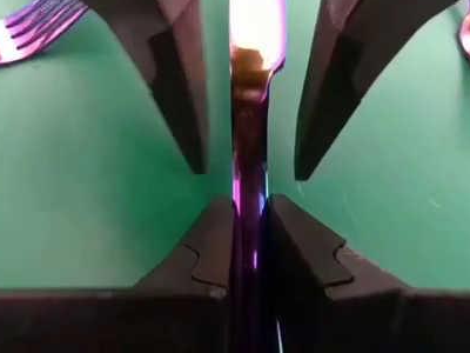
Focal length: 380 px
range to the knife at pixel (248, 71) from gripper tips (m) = 0.041
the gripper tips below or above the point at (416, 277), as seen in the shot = above
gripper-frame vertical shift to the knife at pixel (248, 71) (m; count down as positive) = -0.035
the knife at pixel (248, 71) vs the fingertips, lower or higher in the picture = higher
